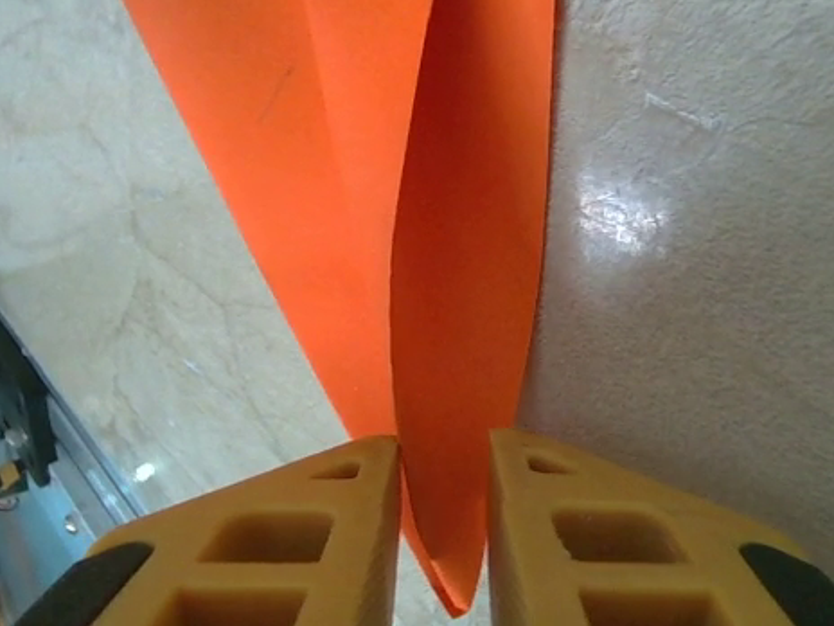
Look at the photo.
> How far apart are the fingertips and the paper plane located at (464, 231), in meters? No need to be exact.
0.03 m
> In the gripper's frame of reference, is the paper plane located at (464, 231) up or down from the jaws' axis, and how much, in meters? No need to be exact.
0.03 m up
